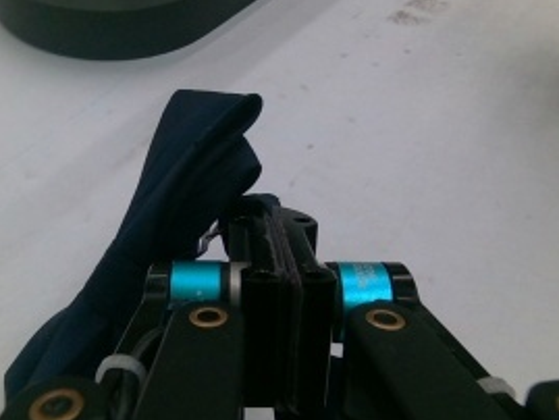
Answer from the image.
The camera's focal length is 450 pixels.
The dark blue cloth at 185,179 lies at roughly 4 in from the camera.
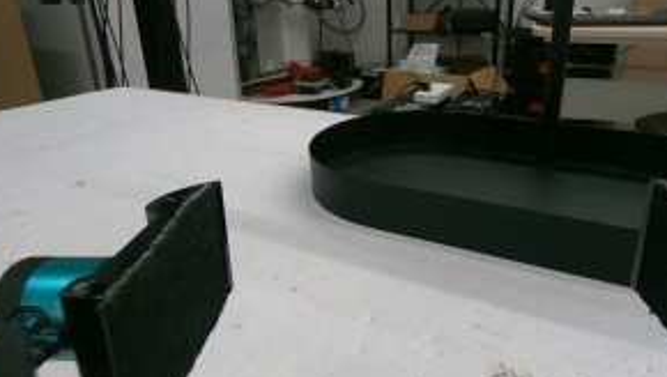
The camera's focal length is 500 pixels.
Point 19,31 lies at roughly 72 in from the camera.
